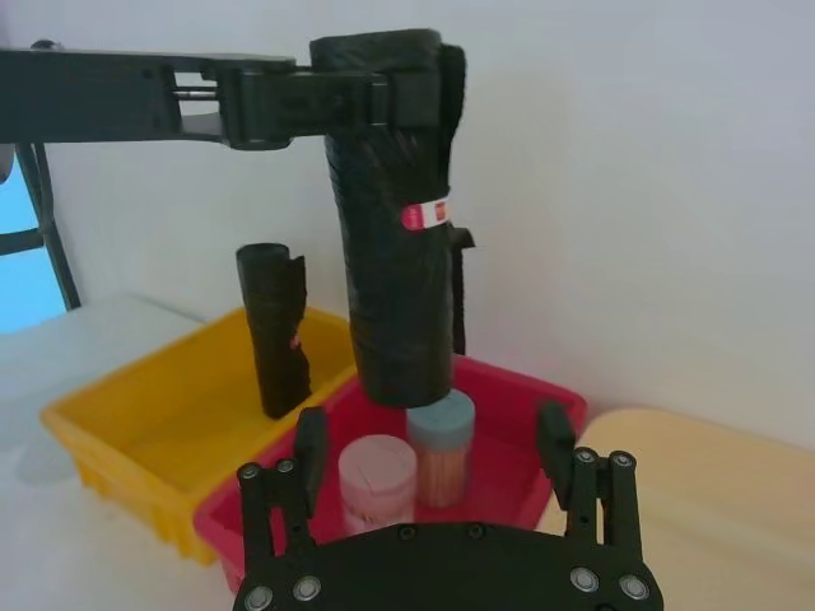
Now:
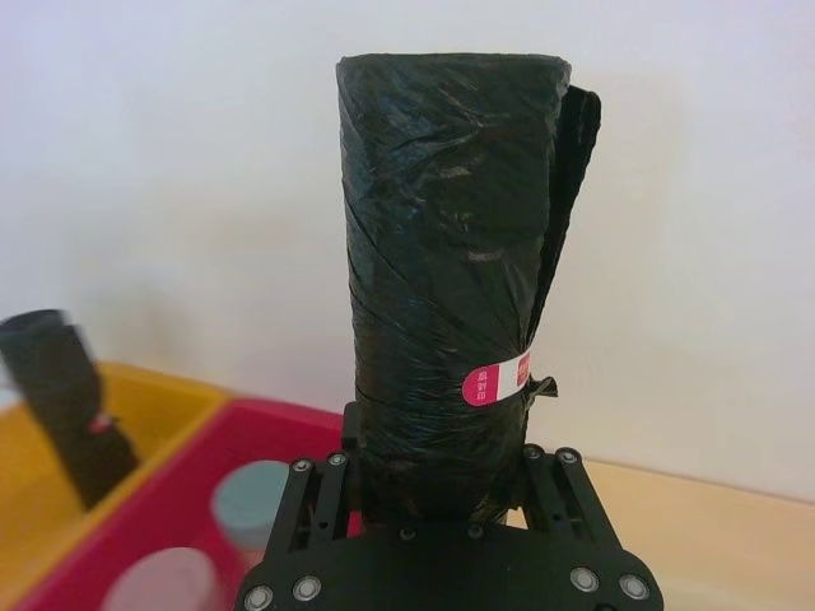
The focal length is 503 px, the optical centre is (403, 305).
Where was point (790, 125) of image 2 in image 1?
out of view
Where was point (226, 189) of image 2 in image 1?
hidden
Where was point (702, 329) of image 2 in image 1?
[757, 285]
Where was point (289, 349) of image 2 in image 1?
hidden
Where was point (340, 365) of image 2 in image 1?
hidden
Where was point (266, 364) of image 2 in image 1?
hidden
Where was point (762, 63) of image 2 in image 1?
out of view
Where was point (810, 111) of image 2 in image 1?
out of view
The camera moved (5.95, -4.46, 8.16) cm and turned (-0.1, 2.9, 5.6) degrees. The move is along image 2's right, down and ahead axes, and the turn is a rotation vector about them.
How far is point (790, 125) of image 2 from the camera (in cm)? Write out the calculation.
In image 1: out of view, so can't triangulate
Estimated depth ≈ 17.7 cm
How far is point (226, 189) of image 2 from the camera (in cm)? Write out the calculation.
In image 1: hidden, so can't triangulate
Estimated depth ≈ 33.0 cm
